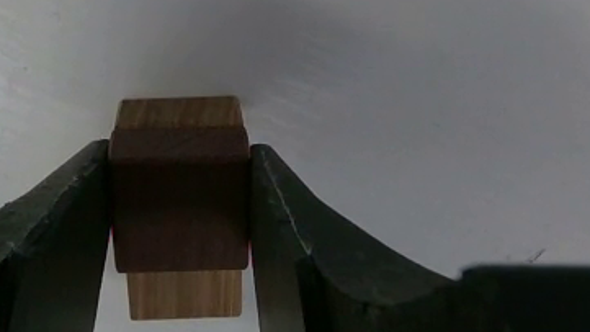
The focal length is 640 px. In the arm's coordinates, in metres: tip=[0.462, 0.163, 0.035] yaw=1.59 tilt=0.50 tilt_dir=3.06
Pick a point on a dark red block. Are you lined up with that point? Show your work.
Dark red block: pixel (180, 208)
Where the gripper would land: (179, 157)
Error right in the picture: about 0.001 m
Error up in the picture: about -0.005 m
Picture right, in the arm's axes = (cos(yaw), sin(yaw)) = (cos(1.59), sin(1.59)) = (-0.019, 1.000)
Picture up, in the arm's axes = (-sin(yaw), cos(yaw)) = (-1.000, -0.019)
Move = error right * picture right + error up * picture up = 0.001 * (-0.019, 1.000) + (-0.005) * (-1.000, -0.019) = (0.005, 0.001) m
New position = tip + move = (0.462, 0.163) + (0.005, 0.001) = (0.467, 0.164) m
Length of the move = sqrt(0.005^2 + 0.001^2) = 0.005 m
Lined up (within 0.02 m)? 0.005 < 0.02, so yes
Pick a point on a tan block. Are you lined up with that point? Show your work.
Tan block: pixel (185, 296)
Where the gripper would land: (179, 157)
Error right in the picture: about 0.001 m
Error up in the picture: about -0.039 m
Picture right, in the arm's axes = (cos(yaw), sin(yaw)) = (cos(1.59), sin(1.59)) = (-0.019, 1.000)
Picture up, in the arm's axes = (-sin(yaw), cos(yaw)) = (-1.000, -0.019)
Move = error right * picture right + error up * picture up = 0.001 * (-0.019, 1.000) + (-0.039) * (-1.000, -0.019) = (0.039, 0.002) m
New position = tip + move = (0.462, 0.163) + (0.039, 0.002) = (0.501, 0.165) m
Length of the move = sqrt(0.039^2 + 0.002^2) = 0.039 m
Lined up (within 0.02 m)? 0.039 >= 0.02, so no
